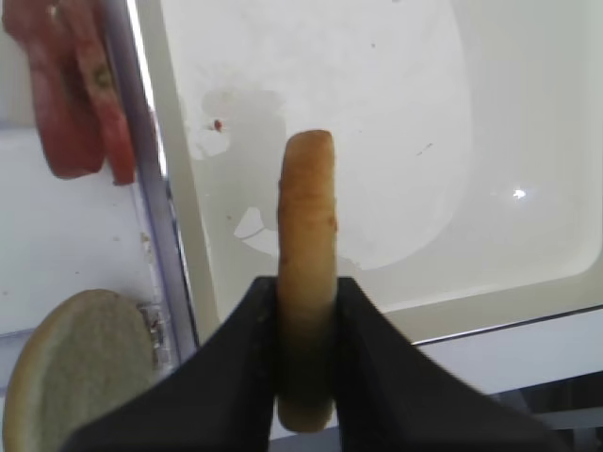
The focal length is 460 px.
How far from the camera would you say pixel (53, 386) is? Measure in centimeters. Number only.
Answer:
17.6
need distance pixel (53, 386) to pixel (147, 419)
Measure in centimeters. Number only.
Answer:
14.4
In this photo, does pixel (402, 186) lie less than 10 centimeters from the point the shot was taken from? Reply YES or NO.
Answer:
NO
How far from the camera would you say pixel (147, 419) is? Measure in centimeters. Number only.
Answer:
5.9
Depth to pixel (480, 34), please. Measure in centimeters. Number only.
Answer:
24.7
